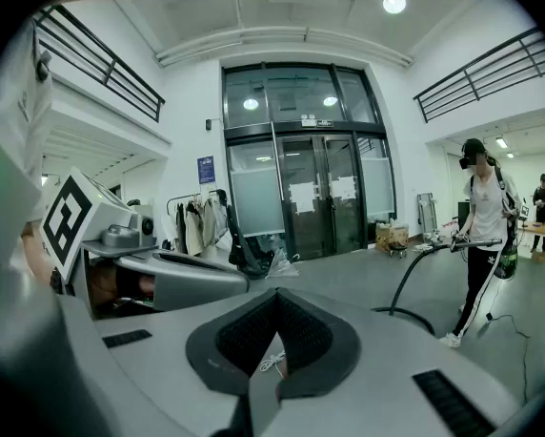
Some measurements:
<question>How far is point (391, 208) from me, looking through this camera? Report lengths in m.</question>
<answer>around 2.798 m</answer>
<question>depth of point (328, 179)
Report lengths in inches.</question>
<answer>around 106.3 in</answer>
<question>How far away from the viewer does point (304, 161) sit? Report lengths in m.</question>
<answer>around 2.665 m</answer>
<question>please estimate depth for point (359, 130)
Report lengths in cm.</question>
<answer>around 256.2 cm</answer>
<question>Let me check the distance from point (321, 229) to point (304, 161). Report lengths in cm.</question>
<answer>around 138.8 cm</answer>
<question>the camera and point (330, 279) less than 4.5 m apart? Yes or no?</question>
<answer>yes</answer>
